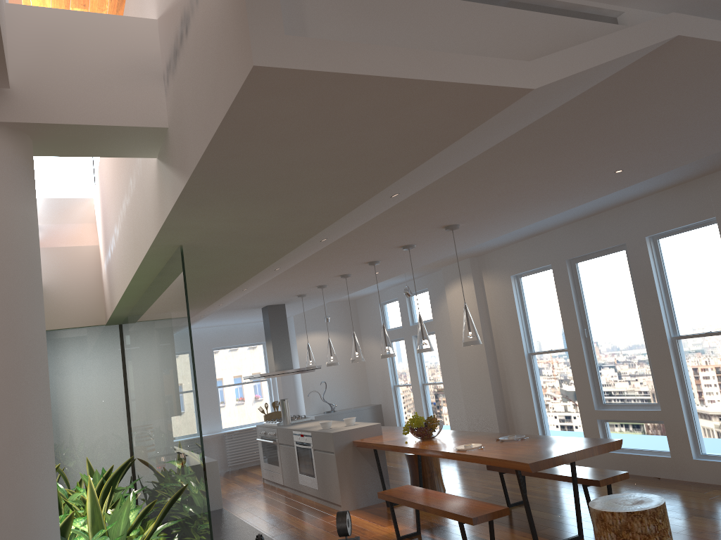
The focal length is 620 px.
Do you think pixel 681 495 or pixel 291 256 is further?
pixel 681 495

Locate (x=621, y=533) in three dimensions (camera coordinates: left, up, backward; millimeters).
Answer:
(-1599, -1617, -3828)

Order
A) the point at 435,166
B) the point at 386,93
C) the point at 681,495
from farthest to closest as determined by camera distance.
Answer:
the point at 681,495 > the point at 435,166 > the point at 386,93

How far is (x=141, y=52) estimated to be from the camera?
254cm

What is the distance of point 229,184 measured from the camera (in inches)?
93.5

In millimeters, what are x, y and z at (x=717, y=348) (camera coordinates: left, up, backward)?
(-3196, -702, -5585)

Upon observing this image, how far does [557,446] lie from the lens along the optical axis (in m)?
4.65

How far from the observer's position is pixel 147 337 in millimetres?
4623

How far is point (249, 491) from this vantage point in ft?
28.4

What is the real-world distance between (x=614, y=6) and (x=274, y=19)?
1.45m

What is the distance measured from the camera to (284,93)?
1672 millimetres

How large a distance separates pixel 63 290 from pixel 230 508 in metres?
3.40

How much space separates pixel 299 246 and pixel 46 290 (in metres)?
3.59

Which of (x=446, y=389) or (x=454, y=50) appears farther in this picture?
(x=446, y=389)

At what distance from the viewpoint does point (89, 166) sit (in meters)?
7.84

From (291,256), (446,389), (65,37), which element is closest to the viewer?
(65,37)

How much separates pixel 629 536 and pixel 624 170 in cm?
231

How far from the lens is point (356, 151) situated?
7.26 ft

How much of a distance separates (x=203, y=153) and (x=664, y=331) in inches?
209

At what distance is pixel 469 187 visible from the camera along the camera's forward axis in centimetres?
398

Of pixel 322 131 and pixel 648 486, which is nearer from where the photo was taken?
pixel 322 131

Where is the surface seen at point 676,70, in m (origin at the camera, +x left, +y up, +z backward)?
(-1.31, 0.82, -2.58)

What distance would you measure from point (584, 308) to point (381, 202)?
171 inches
